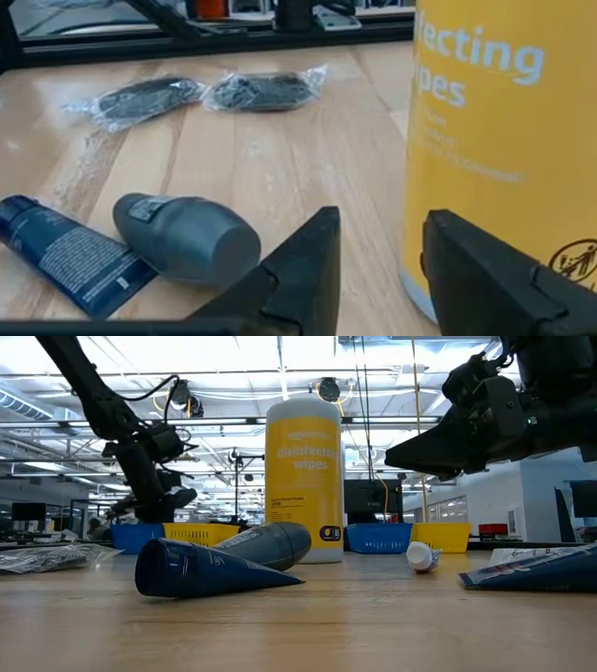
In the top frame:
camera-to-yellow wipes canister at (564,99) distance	147 millimeters
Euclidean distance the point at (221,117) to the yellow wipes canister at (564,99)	345 millimeters
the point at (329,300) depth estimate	83 millimeters
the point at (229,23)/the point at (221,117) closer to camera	The point at (221,117)
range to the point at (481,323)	73 millimeters
